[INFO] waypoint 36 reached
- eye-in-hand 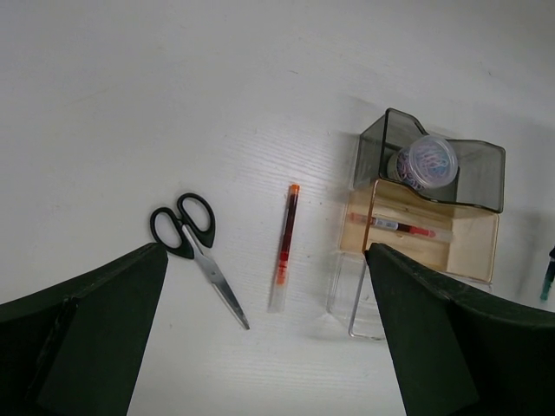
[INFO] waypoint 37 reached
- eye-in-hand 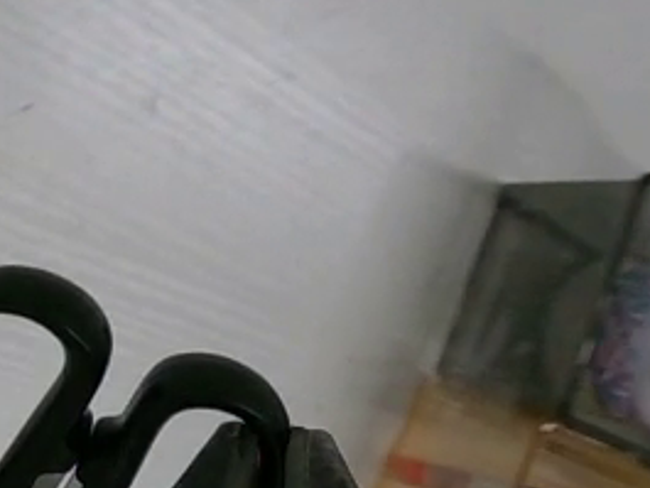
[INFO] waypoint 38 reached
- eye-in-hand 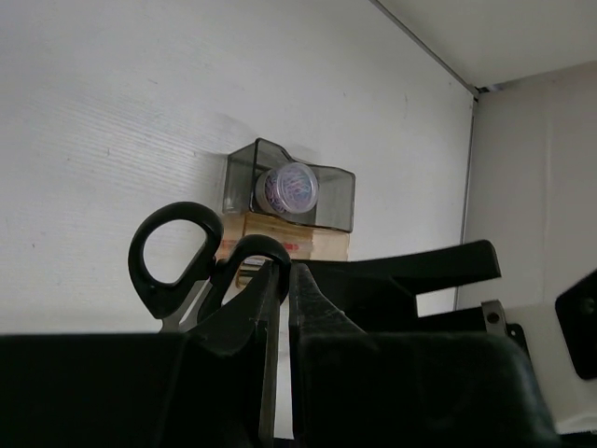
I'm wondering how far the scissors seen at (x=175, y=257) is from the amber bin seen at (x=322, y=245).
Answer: 20.0 centimeters
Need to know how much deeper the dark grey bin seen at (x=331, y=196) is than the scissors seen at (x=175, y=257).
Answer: 11.4 centimeters
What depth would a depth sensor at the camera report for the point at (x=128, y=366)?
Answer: 3.2 centimeters
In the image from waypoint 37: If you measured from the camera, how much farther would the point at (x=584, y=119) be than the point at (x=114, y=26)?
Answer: 9.4 centimeters
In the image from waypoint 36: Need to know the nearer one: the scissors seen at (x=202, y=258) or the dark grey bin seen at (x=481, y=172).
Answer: the scissors
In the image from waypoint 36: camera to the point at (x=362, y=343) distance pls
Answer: 39.3 centimeters
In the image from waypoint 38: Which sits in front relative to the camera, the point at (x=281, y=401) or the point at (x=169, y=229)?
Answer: the point at (x=169, y=229)
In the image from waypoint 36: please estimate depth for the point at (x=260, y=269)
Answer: 37.0 centimeters
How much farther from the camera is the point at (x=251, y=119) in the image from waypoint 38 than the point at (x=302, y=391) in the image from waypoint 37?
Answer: 14.0 centimeters
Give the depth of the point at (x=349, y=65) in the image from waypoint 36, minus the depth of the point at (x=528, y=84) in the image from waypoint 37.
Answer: 7.8 centimeters
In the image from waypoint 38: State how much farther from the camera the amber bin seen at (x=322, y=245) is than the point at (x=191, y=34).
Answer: 11.2 centimeters
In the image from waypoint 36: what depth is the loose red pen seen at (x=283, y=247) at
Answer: 37.3 centimeters
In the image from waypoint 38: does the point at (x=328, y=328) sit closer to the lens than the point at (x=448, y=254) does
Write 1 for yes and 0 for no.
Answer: 1
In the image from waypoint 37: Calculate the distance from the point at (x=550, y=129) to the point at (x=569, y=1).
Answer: 4.4 centimeters
